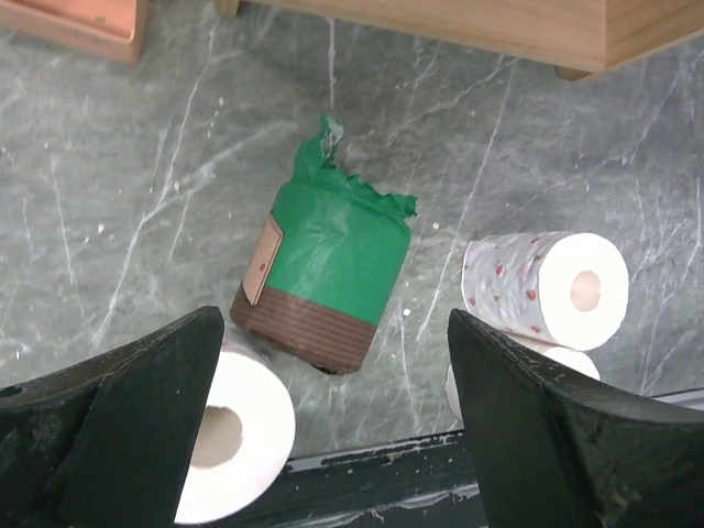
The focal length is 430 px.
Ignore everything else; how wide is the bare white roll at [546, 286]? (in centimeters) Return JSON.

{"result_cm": 9.5}

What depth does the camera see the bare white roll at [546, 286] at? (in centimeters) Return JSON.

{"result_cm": 36.1}

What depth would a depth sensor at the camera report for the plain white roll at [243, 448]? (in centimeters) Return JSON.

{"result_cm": 27.3}

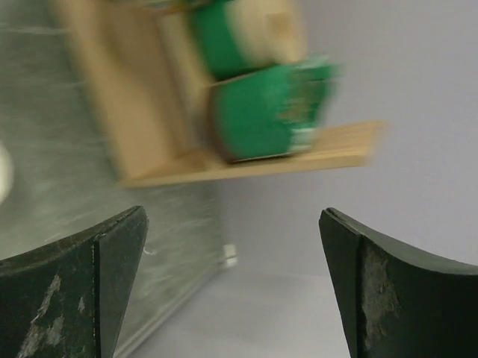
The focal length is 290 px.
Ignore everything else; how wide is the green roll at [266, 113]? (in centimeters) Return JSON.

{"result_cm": 10.6}

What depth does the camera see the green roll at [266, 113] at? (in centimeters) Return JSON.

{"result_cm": 34.2}

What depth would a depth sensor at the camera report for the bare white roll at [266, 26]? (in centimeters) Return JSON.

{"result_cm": 33.5}

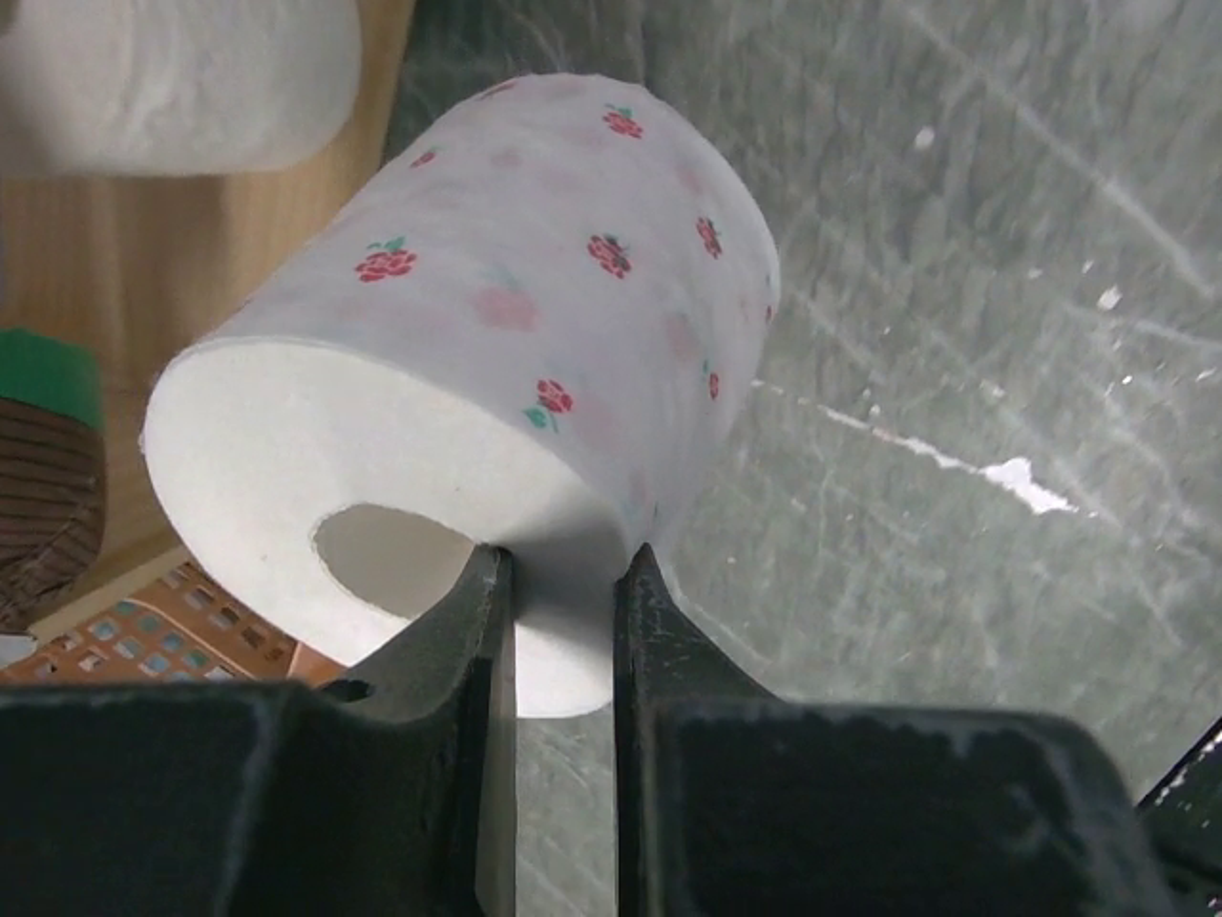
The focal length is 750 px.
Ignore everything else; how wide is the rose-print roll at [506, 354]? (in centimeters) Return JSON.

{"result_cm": 8.7}

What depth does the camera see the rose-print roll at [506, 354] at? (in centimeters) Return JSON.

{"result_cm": 11.4}

